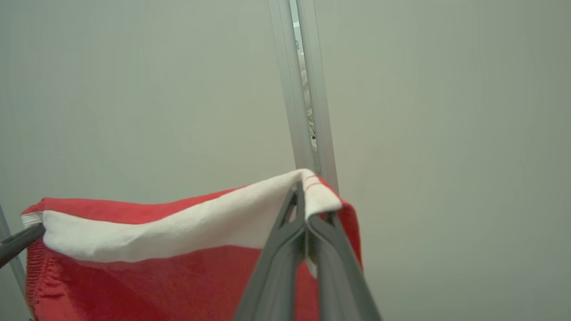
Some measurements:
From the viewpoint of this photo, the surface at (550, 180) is 0.29m away.
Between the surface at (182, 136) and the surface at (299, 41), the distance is 0.25m.
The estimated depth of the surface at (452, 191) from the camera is 0.33m.
